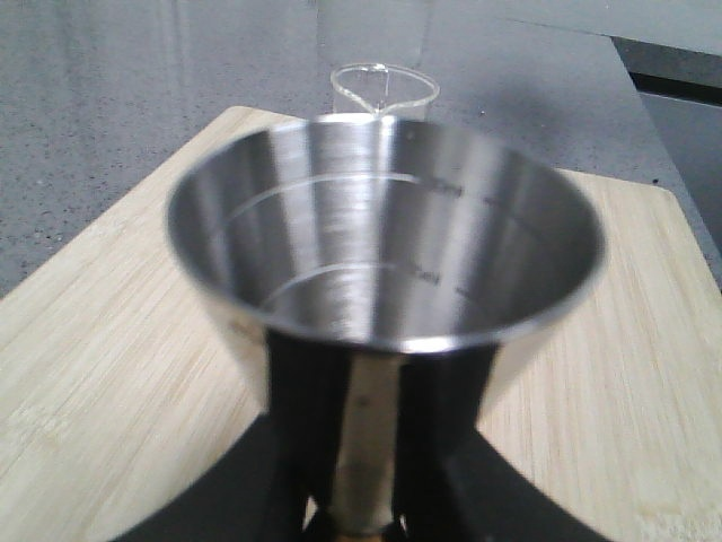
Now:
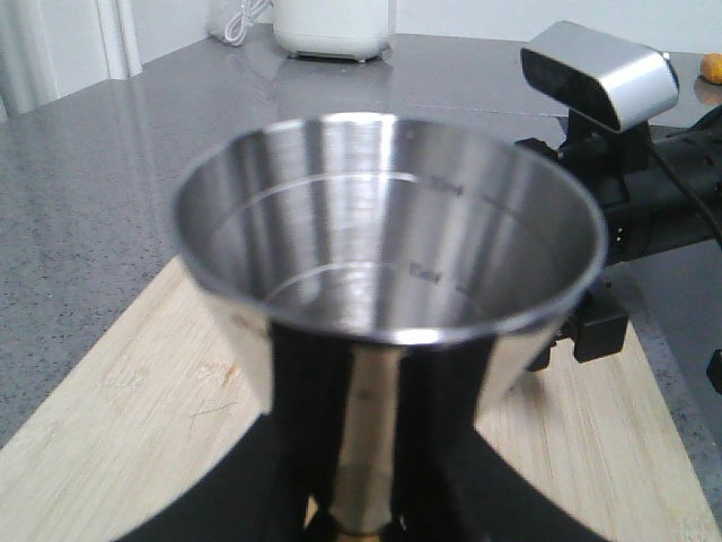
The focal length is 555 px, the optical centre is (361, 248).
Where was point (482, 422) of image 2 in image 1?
hidden
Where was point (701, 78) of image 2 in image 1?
out of view
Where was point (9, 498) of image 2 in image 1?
[84, 274]
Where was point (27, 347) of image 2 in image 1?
[87, 171]
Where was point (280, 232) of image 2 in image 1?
moved
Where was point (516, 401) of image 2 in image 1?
hidden
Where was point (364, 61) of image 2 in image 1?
out of view
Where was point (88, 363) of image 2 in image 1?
[151, 182]
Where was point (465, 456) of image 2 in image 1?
on the gripper
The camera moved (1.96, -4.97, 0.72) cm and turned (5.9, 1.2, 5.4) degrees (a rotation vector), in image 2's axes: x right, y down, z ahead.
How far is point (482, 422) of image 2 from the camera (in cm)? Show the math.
Match in image 1: hidden, so can't triangulate
Depth ≈ 24.9 cm
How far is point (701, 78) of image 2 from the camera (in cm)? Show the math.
Match in image 1: out of view, so can't triangulate
Depth ≈ 98.2 cm
